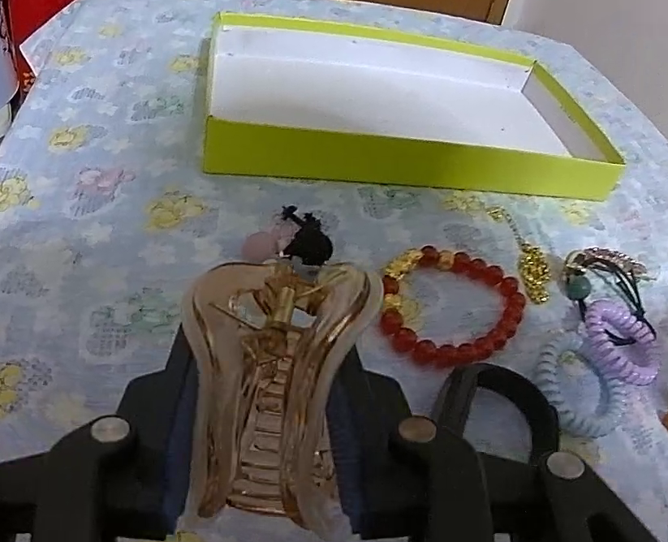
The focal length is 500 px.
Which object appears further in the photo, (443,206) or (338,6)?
(338,6)

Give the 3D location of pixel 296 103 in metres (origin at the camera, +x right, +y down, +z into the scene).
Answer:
(-0.023, -0.109, 0.313)

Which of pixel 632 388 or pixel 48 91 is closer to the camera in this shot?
pixel 632 388

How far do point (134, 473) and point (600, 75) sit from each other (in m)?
0.632

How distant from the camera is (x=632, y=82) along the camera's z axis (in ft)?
3.819

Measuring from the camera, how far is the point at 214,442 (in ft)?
0.314

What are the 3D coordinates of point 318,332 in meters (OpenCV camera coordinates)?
(-0.003, 0.013, 0.101)

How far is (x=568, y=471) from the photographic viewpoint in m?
0.068

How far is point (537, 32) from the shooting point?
1395 millimetres

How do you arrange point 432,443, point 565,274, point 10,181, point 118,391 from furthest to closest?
point 565,274 > point 10,181 > point 118,391 > point 432,443

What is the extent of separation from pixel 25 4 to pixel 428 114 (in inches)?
26.82

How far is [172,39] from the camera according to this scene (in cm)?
34.7

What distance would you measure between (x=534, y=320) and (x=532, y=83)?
257mm

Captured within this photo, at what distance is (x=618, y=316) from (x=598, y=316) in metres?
0.024

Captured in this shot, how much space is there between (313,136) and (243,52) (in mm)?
149

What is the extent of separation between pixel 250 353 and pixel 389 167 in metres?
0.187

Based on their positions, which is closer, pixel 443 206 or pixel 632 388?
pixel 632 388

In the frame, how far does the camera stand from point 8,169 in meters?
0.218

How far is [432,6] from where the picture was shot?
124.0cm

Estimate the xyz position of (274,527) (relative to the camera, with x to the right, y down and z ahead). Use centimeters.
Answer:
(-1.6, 8.4, 14.7)

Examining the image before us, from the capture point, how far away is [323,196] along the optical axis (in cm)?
25.7

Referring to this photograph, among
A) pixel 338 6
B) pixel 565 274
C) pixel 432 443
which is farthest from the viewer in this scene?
pixel 338 6

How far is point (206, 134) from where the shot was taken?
235 millimetres
